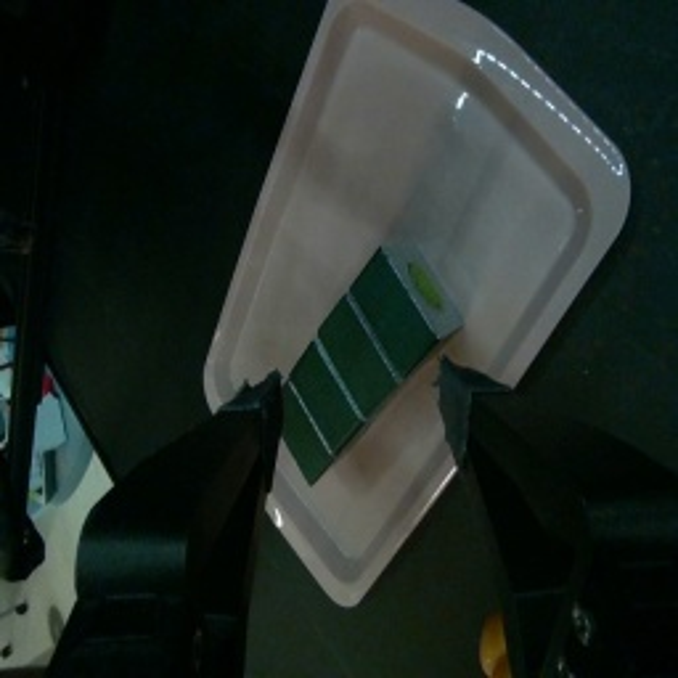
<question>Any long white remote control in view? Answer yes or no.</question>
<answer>no</answer>
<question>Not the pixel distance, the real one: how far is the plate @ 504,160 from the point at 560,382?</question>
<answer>7.3 cm</answer>
